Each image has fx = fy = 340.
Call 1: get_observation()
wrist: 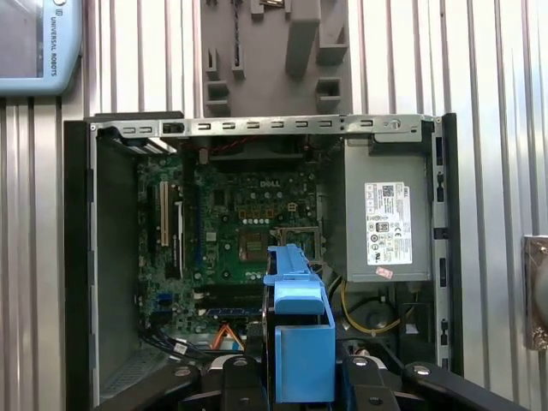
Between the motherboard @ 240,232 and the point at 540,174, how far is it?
A straight line from the point at 540,174 to the motherboard @ 240,232 would be 17.1 inches long.

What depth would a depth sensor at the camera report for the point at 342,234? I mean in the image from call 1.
The range from the camera to the point at 342,234 is 13.3 inches.

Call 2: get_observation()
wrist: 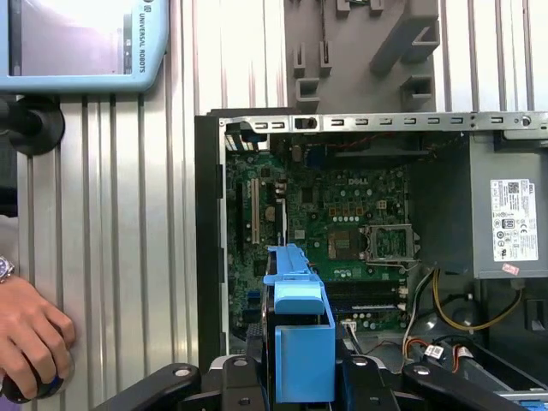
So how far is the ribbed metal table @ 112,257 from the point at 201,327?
Going straight from the ribbed metal table @ 112,257 to the point at 201,327 covers 9.6 inches.

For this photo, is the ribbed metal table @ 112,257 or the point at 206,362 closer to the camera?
In the depth comparison of the ribbed metal table @ 112,257 and the point at 206,362, the closer one is the point at 206,362.

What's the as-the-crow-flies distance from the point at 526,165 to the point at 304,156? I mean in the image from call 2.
Going straight from the point at 526,165 to the point at 304,156 covers 9.5 inches.

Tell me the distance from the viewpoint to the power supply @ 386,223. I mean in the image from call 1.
The distance from the camera to the power supply @ 386,223 comes out to 12.6 inches.

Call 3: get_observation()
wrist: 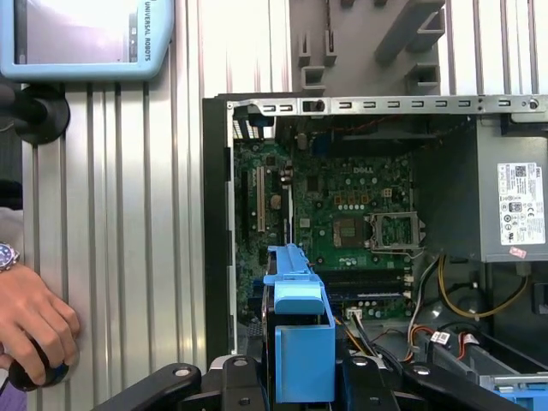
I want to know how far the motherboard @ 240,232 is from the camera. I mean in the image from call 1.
The distance from the camera to the motherboard @ 240,232 is 18.1 inches.

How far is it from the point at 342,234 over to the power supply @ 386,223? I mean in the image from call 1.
Taking depth into account, the point at 342,234 and the power supply @ 386,223 are 1.7 inches apart.

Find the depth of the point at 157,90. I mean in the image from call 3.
Seen from the camera, the point at 157,90 lies at a depth of 19.0 inches.

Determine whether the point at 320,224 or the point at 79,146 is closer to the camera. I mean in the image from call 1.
When the point at 320,224 and the point at 79,146 are compared by distance to the camera, the closer is the point at 79,146.

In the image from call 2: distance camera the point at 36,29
The point at 36,29 is at a depth of 17.9 inches.

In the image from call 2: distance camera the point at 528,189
Along the camera's viewing axis, the point at 528,189 is 12.6 inches out.

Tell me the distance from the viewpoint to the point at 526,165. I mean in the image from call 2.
Judging by eye, the point at 526,165 is 12.6 inches from the camera.

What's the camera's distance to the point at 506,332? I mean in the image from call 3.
The range from the camera to the point at 506,332 is 16.7 inches.

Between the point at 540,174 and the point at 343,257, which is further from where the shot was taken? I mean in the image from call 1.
In terms of distance to the camera, between the point at 343,257 and the point at 540,174 the larger belongs to the point at 540,174.

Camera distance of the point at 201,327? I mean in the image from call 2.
The camera is separated from the point at 201,327 by 11.7 inches.

